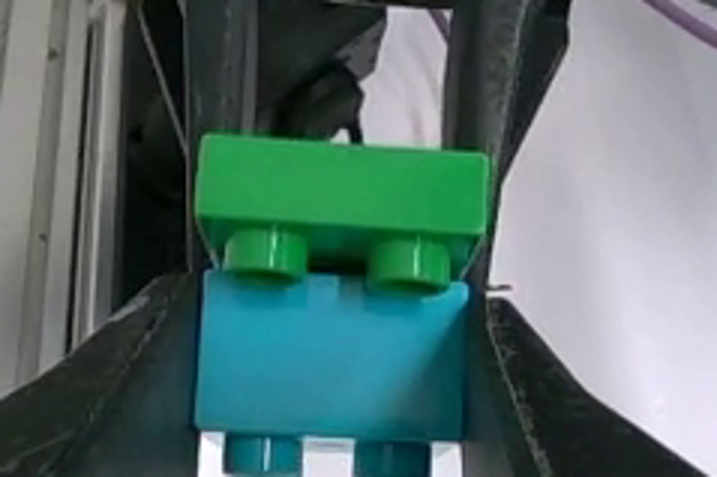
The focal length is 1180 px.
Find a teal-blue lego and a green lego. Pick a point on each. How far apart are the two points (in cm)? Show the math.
Teal-blue lego: pixel (328, 358), depth ~ 13.6 cm
Green lego: pixel (394, 214), depth ~ 12.8 cm
Gap across the image ~ 1.8 cm
Depth gap = 13.6 - 12.8 = 0.8 cm
Distance = sqrt(gap across the image**2 + depth gap**2) = sqrt(1.8**2 + 0.8**2) = 2.0 cm
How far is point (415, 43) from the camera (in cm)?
70.8
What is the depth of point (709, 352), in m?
0.70
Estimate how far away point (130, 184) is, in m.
0.53
